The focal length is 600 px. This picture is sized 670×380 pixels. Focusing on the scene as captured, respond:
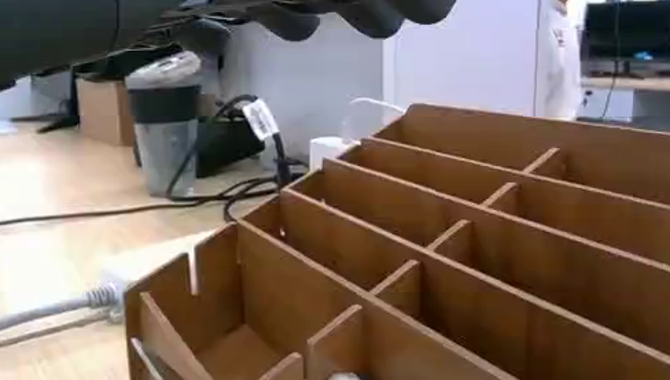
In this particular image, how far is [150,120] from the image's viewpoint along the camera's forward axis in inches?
23.98

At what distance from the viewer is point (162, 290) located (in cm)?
22.5

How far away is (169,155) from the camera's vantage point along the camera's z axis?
2.034ft

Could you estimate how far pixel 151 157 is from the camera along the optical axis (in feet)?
2.043

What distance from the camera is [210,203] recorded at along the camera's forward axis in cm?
62.0

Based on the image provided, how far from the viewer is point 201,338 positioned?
0.780 ft

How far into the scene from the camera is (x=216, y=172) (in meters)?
0.721

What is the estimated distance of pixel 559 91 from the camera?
198.3 cm
